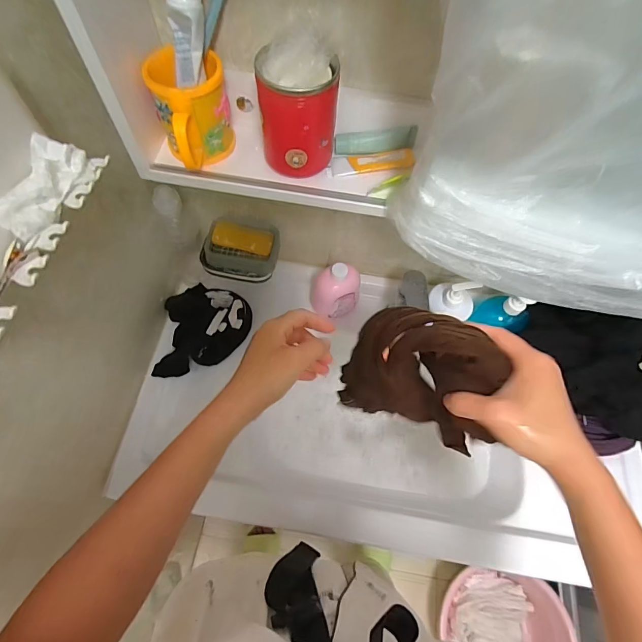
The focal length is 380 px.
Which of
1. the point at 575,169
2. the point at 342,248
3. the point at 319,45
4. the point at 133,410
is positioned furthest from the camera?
the point at 342,248

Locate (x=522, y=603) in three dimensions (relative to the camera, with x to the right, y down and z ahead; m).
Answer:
(0.613, 0.858, 1.148)

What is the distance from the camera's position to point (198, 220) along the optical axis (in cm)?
68.9

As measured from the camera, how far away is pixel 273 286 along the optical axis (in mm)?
765

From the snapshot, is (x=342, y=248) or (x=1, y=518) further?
(x=342, y=248)

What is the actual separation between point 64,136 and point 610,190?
0.55 m

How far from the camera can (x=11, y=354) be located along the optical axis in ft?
1.24

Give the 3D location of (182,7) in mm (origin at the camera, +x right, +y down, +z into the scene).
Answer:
(-130, -294, 355)

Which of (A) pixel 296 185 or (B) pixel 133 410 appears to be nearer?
(A) pixel 296 185

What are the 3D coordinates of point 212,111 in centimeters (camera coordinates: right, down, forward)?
(-12.1, -23.2, 42.0)

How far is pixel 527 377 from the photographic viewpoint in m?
0.32

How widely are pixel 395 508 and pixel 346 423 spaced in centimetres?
17.6

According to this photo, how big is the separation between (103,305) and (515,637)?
4.601 feet

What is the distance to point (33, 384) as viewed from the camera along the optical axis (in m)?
0.41

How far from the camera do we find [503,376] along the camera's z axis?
0.34 metres

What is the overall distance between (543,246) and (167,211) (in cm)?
51.5

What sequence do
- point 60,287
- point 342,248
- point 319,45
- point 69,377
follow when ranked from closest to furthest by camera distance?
point 319,45
point 60,287
point 69,377
point 342,248

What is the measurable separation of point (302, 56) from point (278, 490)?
67.2cm

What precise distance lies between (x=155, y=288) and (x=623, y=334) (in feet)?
2.60

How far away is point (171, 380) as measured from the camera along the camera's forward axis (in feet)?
2.24

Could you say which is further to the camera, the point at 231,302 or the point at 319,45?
the point at 231,302

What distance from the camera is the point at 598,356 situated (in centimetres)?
58.8

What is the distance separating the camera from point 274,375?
347 mm
